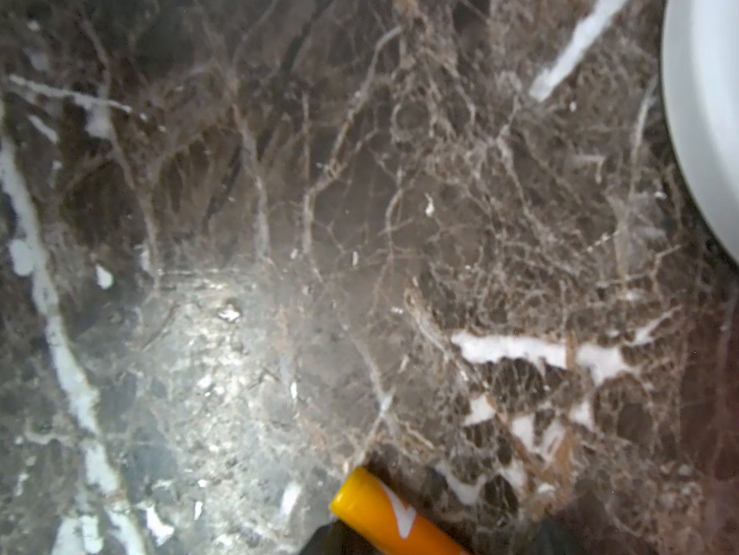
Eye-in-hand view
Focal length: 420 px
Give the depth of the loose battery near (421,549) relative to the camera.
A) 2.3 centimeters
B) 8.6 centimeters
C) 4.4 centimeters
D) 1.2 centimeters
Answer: B) 8.6 centimeters
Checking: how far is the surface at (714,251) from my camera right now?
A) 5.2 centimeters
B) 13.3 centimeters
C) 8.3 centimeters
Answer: C) 8.3 centimeters
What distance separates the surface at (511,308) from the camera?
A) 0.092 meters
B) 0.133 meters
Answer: A) 0.092 meters
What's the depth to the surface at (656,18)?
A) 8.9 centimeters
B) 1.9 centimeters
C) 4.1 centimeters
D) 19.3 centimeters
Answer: A) 8.9 centimeters
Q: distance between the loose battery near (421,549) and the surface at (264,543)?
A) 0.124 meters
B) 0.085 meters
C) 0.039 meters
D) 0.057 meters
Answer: C) 0.039 meters
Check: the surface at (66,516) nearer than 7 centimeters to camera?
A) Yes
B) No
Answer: B) No
